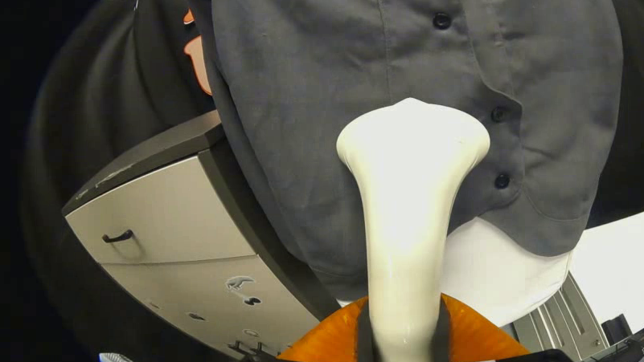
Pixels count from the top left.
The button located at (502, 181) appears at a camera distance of 20.8 cm.
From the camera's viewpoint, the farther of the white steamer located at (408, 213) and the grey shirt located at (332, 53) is the grey shirt.
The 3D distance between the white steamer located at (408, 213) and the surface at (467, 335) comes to 7.2 cm.
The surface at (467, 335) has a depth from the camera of 7.6 cm.
